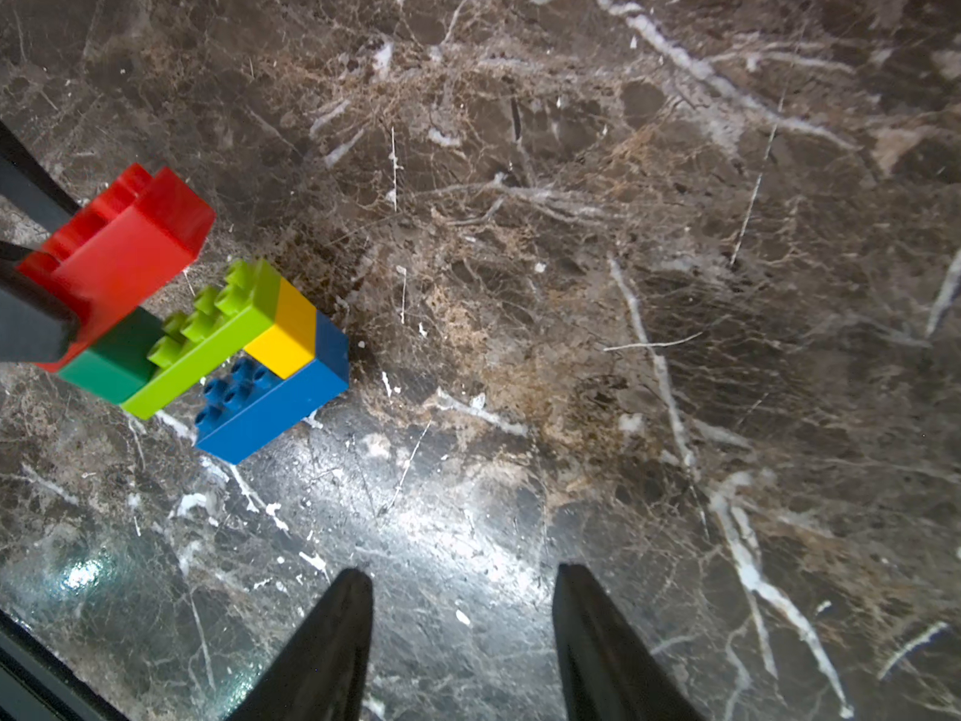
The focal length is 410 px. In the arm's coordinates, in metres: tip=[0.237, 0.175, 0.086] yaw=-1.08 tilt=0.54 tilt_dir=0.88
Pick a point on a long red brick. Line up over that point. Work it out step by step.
Long red brick: pixel (130, 247)
Where the gripper would land: (507, 492)
Offset right in the image ≈ -0.096 m
Offset up in the image ≈ 0.080 m
Image right, in the arm's axes = (cos(yaw), sin(yaw)) = (cos(-1.08), sin(-1.08)) = (0.471, -0.882)
Image up, in the arm's axes = (-sin(yaw), cos(yaw)) = (0.882, 0.471)
Move = offset right * image right + offset up * image up = -0.096 * (0.471, -0.882) + 0.080 * (0.882, 0.471) = (0.025, 0.122) m
Goal = tip + move = (0.237, 0.175) + (0.025, 0.122) = (0.262, 0.297) m
Distance to move = sqrt(0.025^2 + 0.122^2) = 0.125 m
Lined up before the move (within 0.02 m)? 0.125 >= 0.02, so no
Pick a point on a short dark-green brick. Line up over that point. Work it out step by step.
Short dark-green brick: pixel (110, 366)
Where the gripper would land: (507, 492)
Offset right in the image ≈ -0.119 m
Offset up in the image ≈ 0.048 m
Image right, in the arm's axes = (cos(yaw), sin(yaw)) = (cos(-1.08), sin(-1.08)) = (0.471, -0.882)
Image up, in the arm's axes = (-sin(yaw), cos(yaw)) = (0.882, 0.471)
Move = offset right * image right + offset up * image up = -0.119 * (0.471, -0.882) + 0.048 * (0.882, 0.471) = (-0.014, 0.128) m
Goal = tip + move = (0.237, 0.175) + (-0.014, 0.128) = (0.223, 0.303) m
Distance to move = sqrt((-0.014)^2 + 0.128^2) = 0.129 m
Lined up before the move (within 0.02 m)? 0.129 >= 0.02, so no
